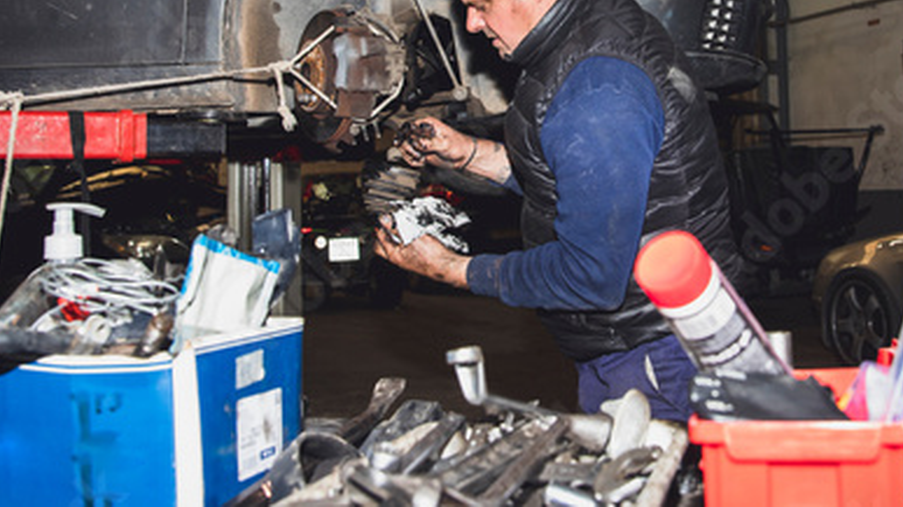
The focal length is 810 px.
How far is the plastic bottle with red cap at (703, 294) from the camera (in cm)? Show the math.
Opposite edges: (660, 233), (762, 373)
Actual size parallel to the image plane ≈ 20.0 cm
Size in pixels = √((762 − 660)² + (373 − 233)²) = 173 px
Distance from the camera = focal length × actual size / size in pixels = 810 × 20.0 / 173 = 93.6 cm
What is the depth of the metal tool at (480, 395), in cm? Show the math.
Opposite edges: (445, 359), (605, 446)
Actual size parallel to the image plane ≈ 25.7 cm
Size in pixels = √((605 − 445)² + (446 − 359)²) = 182 px
Distance from the camera = focal length × actual size / size in pixels = 810 × 25.7 / 182 = 114.4 cm
